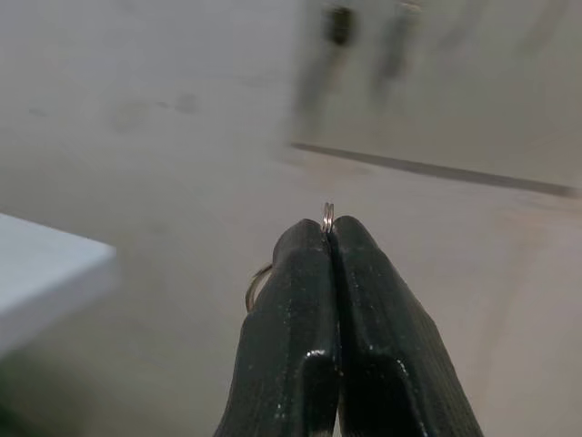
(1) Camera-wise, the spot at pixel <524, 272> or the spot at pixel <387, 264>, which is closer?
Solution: the spot at pixel <387, 264>
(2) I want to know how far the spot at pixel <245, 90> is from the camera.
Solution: about 17.0 inches
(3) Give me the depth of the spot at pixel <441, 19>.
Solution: about 13.4 inches
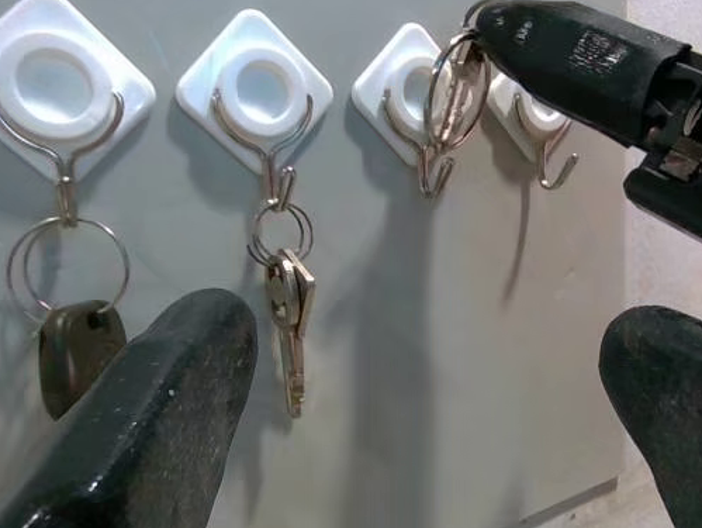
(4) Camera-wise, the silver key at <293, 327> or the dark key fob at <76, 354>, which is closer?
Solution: the dark key fob
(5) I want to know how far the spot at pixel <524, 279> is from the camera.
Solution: about 9.7 inches
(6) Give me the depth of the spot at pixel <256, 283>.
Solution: about 7.6 inches
